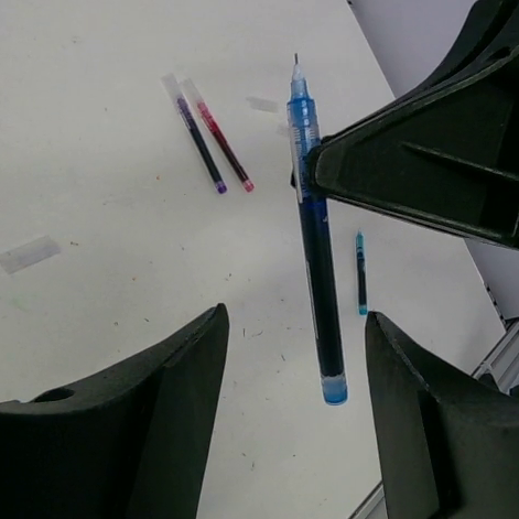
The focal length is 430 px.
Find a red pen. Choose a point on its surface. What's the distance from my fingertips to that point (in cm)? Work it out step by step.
Where the fingertips would meet: at (296, 318), depth ≈ 14.9 cm
Red pen: at (188, 87), depth ≈ 48.5 cm
Ahead = object depth - fingertip depth = 48.5 - 14.9 = 33.6 cm
Right of the fingertips ≈ -13.5 cm
Down from the fingertips ≈ -22.1 cm
Total distance = sqrt(ahead^2 + right^2 + down^2) = sqrt(33.6^2 + (-13.5)^2 + (-22.1)^2) = 42.4 cm
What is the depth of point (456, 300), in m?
0.70
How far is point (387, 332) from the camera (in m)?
0.12
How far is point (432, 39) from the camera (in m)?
0.76
